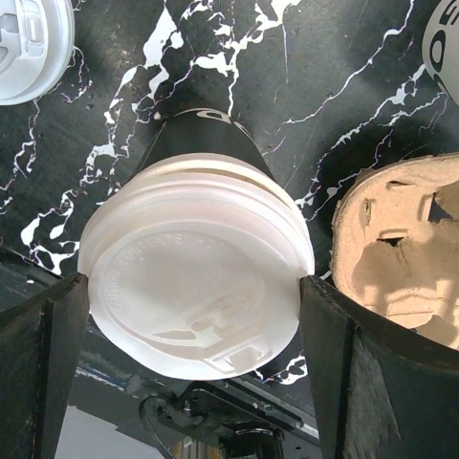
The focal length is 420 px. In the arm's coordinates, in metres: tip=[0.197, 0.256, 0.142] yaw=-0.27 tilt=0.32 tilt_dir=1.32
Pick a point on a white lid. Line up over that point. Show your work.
White lid: pixel (195, 253)
Where the gripper would land: (193, 282)
Gap right in the image ≈ 0.001 m
Gap up in the image ≈ 0.015 m
Image right, in the arm's axes = (cos(yaw), sin(yaw)) = (cos(-0.27), sin(-0.27)) = (0.964, -0.267)
Image up, in the arm's axes = (-sin(yaw), cos(yaw)) = (0.267, 0.964)
Move = gap right * image right + gap up * image up = 0.001 * (0.964, -0.267) + 0.015 * (0.267, 0.964) = (0.005, 0.014) m
Target = tip + move = (0.197, 0.256) + (0.005, 0.014) = (0.202, 0.270) m
Distance to move = sqrt(0.005^2 + 0.014^2) = 0.015 m
Already lined up (within 0.02 m)? 0.015 < 0.02, so yes
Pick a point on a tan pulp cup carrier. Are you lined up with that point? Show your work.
Tan pulp cup carrier: pixel (415, 260)
Where the gripper would land: (193, 282)
Gap right in the image ≈ 0.145 m
Gap up in the image ≈ -0.068 m (measured in the arm's xy plane; from this camera angle, the point appears above the landing spot)
Image right, in the arm's axes = (cos(yaw), sin(yaw)) = (cos(-0.27), sin(-0.27)) = (0.964, -0.267)
Image up, in the arm's axes = (-sin(yaw), cos(yaw)) = (0.267, 0.964)
Move = gap right * image right + gap up * image up = 0.145 * (0.964, -0.267) + (-0.068) * (0.267, 0.964) = (0.122, -0.104) m
Target = tip + move = (0.197, 0.256) + (0.122, -0.104) = (0.319, 0.152) m
Distance to move = sqrt(0.122^2 + (-0.104)^2) = 0.160 m
Lined up (within 0.02 m)? 0.160 >= 0.02, so no
